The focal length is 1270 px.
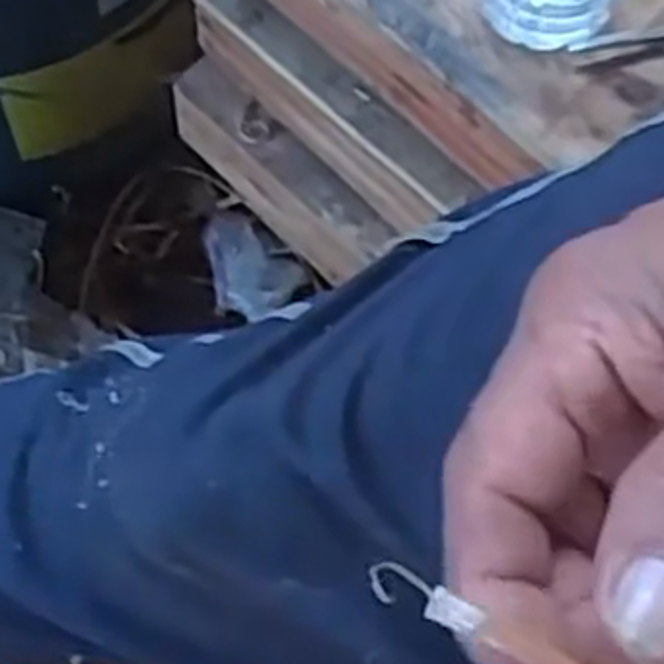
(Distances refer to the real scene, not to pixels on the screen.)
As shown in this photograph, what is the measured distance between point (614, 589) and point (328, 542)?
0.214 m

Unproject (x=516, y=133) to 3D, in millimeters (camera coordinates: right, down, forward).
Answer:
(70, -76, 484)

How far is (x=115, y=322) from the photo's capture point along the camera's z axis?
771mm

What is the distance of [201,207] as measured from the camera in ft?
2.644

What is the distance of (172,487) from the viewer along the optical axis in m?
0.433

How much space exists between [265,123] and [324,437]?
0.781 feet

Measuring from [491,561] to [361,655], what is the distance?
224mm

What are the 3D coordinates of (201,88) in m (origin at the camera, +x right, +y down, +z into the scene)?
(-0.064, -0.120, 0.617)

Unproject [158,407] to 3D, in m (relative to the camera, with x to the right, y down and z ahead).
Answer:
(-0.061, 0.026, 0.449)

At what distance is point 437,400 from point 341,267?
8.31 inches

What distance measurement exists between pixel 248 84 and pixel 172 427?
9.14 inches

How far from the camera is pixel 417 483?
41.0 centimetres

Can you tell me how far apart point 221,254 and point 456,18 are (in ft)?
1.082

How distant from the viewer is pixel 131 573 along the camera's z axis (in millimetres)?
459

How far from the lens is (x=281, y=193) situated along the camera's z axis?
0.616 meters

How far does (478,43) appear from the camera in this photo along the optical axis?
49.0cm

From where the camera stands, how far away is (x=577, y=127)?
0.479 m

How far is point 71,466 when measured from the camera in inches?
18.83
